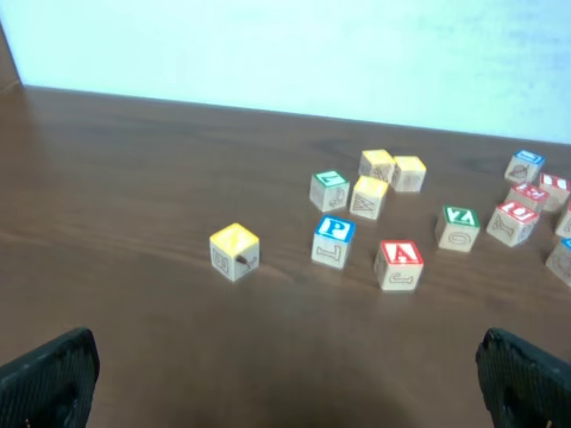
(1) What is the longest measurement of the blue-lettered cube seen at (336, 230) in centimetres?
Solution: Around 4.3 centimeters
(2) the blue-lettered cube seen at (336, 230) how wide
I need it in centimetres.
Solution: Around 3.0 centimeters
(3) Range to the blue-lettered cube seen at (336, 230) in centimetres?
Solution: Around 33.0 centimeters
